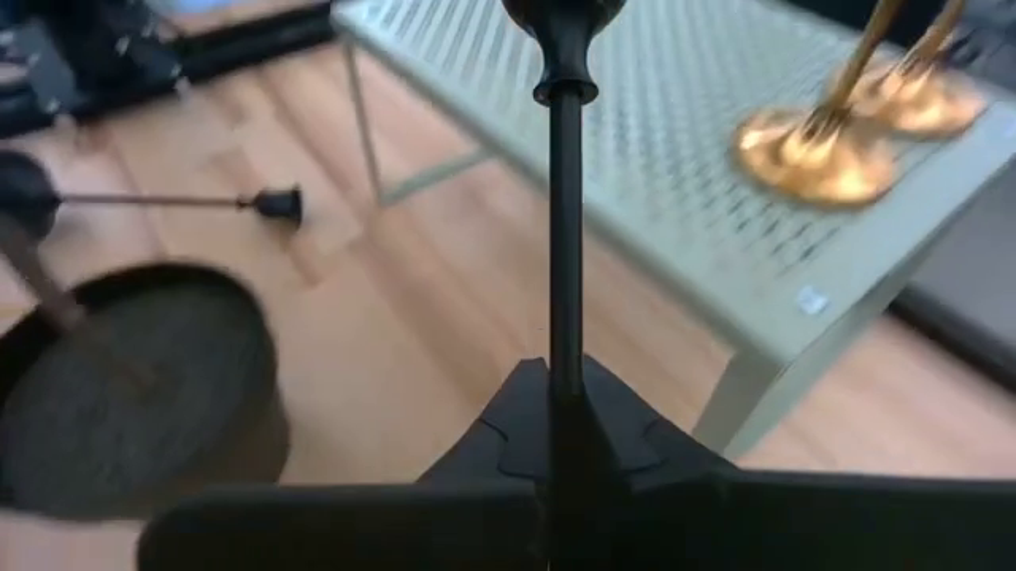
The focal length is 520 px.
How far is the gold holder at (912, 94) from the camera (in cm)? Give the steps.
Real size ≈ 4.5 cm
Edges: (906, 53), (967, 126)
Size in the image = √((967 − 906)² + (126 − 53)²) = 95 px
Distance from the camera = focal length × real size / size in the image = 520 × 4.5 / 95 = 24.6 cm
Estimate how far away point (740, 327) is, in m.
0.17
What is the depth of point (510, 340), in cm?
34.8
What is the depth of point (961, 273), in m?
0.38
